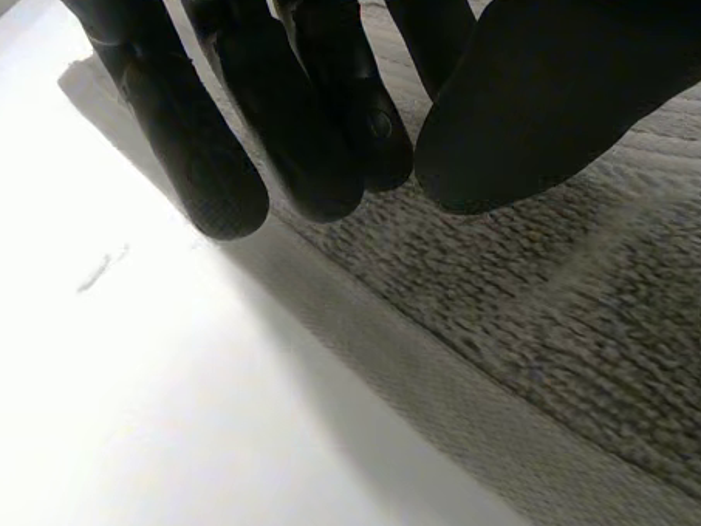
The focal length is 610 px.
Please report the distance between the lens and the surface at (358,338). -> 0.147 metres
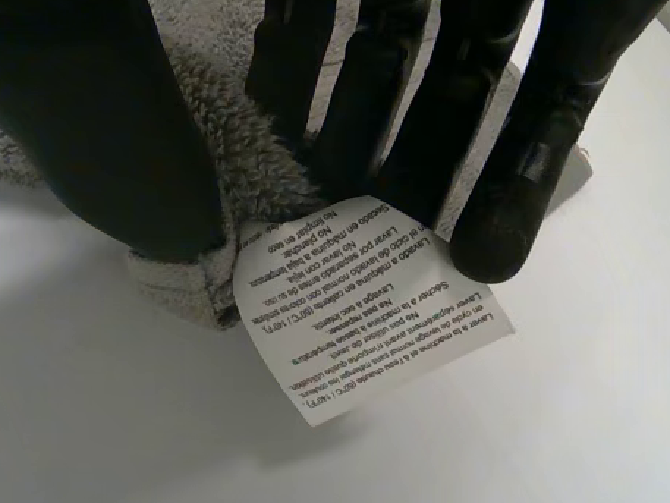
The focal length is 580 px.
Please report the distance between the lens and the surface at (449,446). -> 0.185 metres
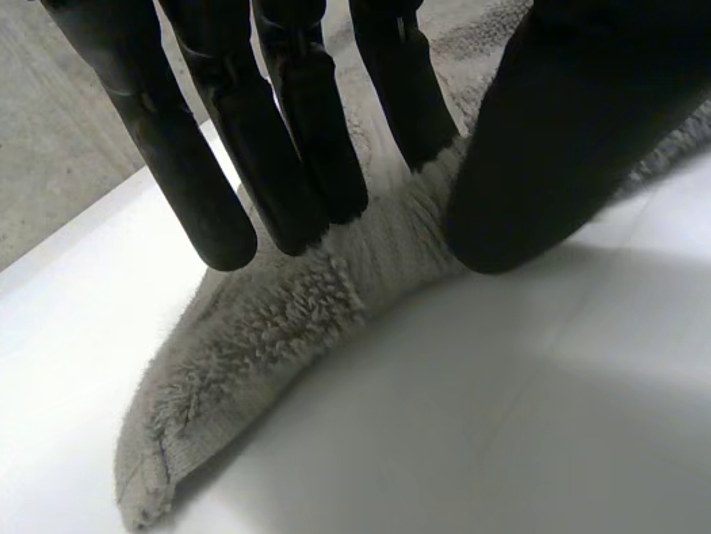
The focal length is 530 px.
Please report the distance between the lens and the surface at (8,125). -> 0.493 metres
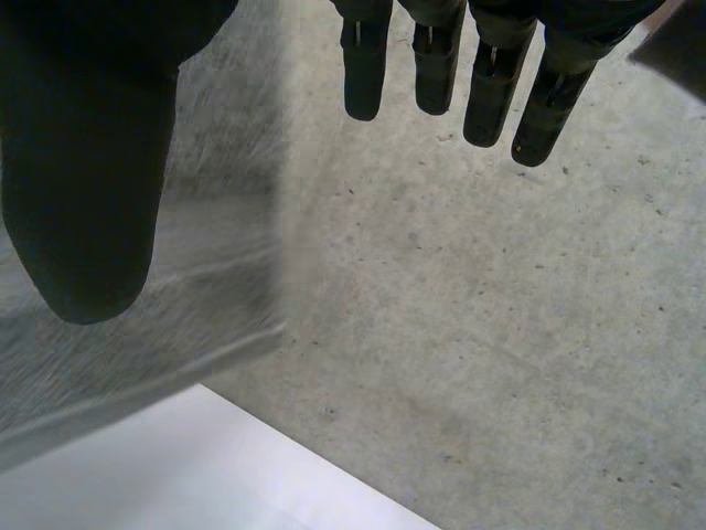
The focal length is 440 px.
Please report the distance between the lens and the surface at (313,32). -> 0.750 metres
